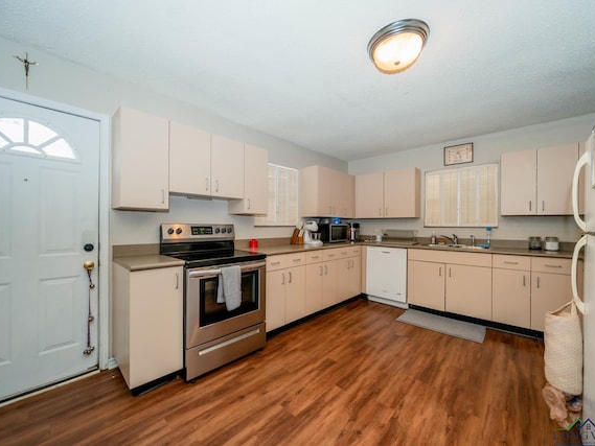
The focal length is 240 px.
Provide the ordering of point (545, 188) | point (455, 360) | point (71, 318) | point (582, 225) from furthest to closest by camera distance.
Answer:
point (545, 188), point (455, 360), point (71, 318), point (582, 225)

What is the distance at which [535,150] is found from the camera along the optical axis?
2.99 meters

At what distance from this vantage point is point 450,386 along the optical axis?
6.38ft

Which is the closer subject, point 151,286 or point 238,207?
point 151,286

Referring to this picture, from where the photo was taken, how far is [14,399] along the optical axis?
165cm

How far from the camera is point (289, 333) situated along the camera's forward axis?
9.24 feet

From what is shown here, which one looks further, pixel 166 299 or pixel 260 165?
pixel 260 165

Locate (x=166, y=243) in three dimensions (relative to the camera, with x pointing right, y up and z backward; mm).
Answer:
(-1312, -209, -2348)

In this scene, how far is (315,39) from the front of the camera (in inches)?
66.5

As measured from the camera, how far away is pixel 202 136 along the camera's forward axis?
2.35 meters

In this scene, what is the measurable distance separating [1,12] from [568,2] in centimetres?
338

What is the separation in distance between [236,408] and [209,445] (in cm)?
30

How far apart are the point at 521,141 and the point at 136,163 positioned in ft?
14.9

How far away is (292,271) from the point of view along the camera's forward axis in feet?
9.55

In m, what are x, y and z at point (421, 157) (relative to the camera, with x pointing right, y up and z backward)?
(2.06, 1.10, -4.09)

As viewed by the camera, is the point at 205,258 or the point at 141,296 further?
the point at 205,258

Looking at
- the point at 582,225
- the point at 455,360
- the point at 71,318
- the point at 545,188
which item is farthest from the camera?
the point at 545,188

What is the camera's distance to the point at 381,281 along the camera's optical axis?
3.85 m

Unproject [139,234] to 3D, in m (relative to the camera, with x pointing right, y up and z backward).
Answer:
(-1.52, -0.11, -2.24)

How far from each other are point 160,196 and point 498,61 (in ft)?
9.72

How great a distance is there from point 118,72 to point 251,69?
1171 mm

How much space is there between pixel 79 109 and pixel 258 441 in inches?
110

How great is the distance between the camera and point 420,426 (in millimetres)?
1561
